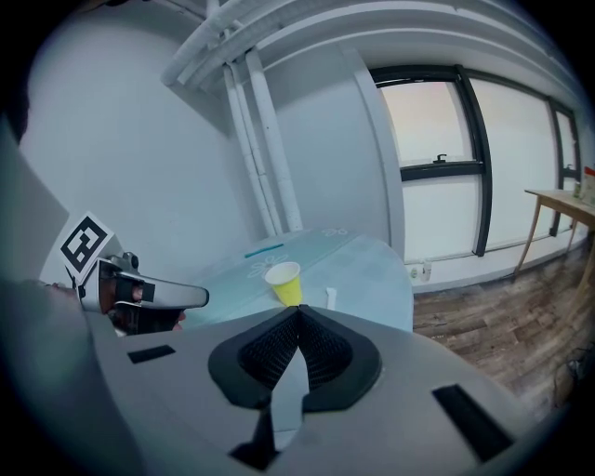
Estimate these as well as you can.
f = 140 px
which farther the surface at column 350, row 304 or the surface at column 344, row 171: surface at column 344, row 171
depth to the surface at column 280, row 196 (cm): 80.5
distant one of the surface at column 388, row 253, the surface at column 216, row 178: surface at column 216, row 178
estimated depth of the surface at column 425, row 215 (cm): 92.1
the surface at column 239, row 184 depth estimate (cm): 104.5
